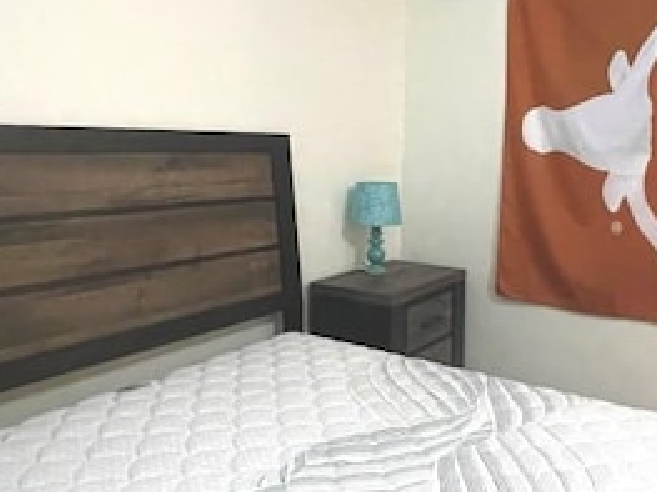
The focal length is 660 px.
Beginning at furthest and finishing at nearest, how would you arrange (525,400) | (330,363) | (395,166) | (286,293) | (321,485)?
1. (395,166)
2. (286,293)
3. (330,363)
4. (525,400)
5. (321,485)

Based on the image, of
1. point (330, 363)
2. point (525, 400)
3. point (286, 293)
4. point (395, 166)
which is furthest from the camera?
point (395, 166)

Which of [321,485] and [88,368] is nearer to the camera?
[321,485]

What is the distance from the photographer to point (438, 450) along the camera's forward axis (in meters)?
1.40

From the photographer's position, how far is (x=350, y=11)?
106 inches

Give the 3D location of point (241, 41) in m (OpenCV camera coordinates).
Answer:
(-0.29, -0.72, 2.31)

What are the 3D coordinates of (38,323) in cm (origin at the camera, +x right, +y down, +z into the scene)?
(-69, 18, 181)

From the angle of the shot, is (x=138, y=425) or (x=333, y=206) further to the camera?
(x=333, y=206)

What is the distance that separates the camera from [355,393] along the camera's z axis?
1.74m

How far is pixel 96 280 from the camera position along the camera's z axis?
1.91m

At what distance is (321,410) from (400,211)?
1.46 metres

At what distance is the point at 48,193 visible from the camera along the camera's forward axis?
182cm

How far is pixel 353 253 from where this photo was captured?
2.90 m

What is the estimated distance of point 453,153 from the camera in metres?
2.88

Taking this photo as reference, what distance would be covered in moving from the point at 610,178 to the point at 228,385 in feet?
5.20

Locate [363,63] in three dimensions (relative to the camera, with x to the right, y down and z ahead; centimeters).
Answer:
(17, -80, 280)

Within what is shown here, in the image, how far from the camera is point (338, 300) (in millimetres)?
2566

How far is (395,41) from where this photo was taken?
9.65 ft

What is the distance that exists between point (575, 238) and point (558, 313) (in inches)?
13.3

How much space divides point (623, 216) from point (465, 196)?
2.36 ft

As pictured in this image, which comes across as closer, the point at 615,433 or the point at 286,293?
the point at 615,433

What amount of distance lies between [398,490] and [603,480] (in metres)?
0.39

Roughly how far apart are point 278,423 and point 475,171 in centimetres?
162
